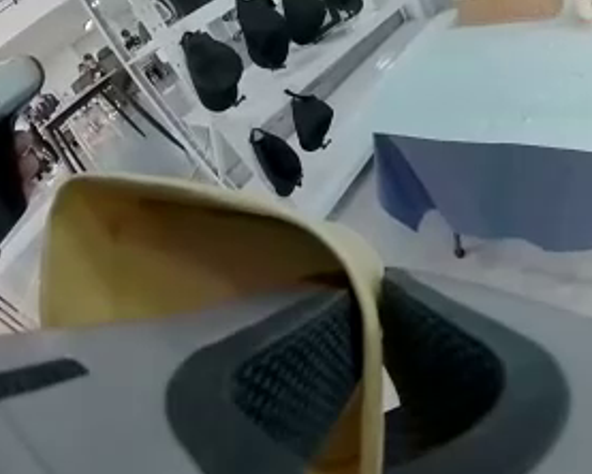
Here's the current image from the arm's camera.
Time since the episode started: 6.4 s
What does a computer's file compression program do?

It makes files take up less storage space.

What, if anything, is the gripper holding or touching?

It appears to be gripping the edge of a yellowish, hollow-looking object.

Depth to pixel [400, 257], please. In cm, please. Roughly is fine. Say it as you would aloud.

One hundred nineteen centimetres.

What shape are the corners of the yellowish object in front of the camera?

Its corners are rounded.

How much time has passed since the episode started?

6.4 seconds

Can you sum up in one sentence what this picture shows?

A wrist or gripper camera looks past dark textured fingertips and a yellowish curved object in a bright room, with black bags or pouches on a white rack and a table draped in a blue cloth.

